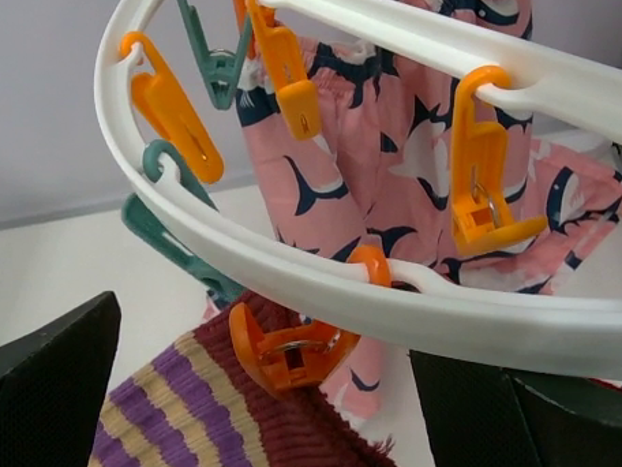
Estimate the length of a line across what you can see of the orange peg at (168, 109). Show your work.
Actual size ~ 1.7 cm
Opposite edges: (149, 122), (187, 97)
Apparent size = sqrt((187 - 149)**2 + (122 - 97)**2) = 45 px
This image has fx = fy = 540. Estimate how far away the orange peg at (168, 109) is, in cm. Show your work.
Distance from the camera = focal length * actual size / apparent size = 540 * 1.7 / 45 = 20.4 cm
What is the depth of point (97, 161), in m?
0.803
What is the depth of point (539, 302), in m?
0.089
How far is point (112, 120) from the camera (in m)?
0.161
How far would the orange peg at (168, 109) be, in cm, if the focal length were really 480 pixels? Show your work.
Distance from the camera = focal length * actual size / apparent size = 480 * 1.7 / 45 = 18.1 cm
